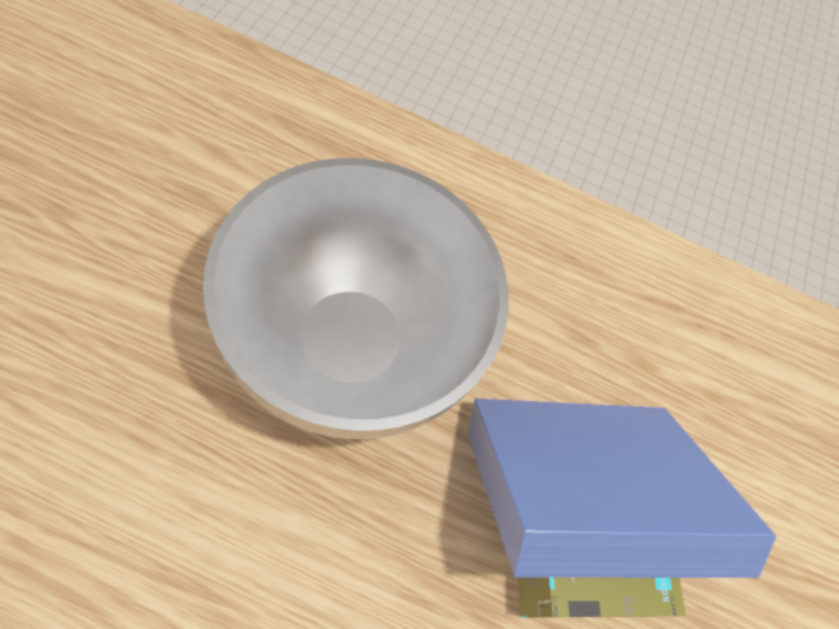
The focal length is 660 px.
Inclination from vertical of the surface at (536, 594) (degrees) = 0
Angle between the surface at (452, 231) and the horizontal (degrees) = 82
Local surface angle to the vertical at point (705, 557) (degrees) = 42
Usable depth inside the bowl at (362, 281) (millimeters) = 63
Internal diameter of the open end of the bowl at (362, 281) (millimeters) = 127
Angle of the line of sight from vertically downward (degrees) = 27
